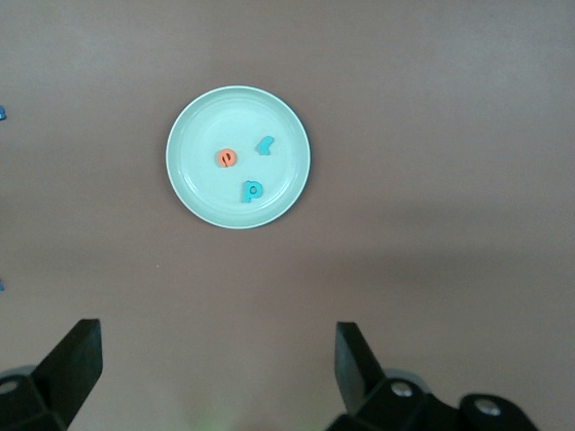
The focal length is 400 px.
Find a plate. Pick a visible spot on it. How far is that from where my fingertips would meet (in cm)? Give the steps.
Where the fingertips would meet: pixel (222, 330), depth ≈ 16.4 cm
Plate: pixel (238, 148), depth ≈ 56.6 cm
Ahead = object depth - fingertip depth = 56.6 - 16.4 = 40.2 cm
Right of the fingertips ≈ -0.4 cm
Down from the fingertips ≈ -11.2 cm
Distance = √(ahead² + right² + down²) = √(40.2² + (-0.4)² + (-11.2)²) = 41.7 cm
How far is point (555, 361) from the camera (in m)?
0.62
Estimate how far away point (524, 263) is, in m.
0.59
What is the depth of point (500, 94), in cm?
54.6
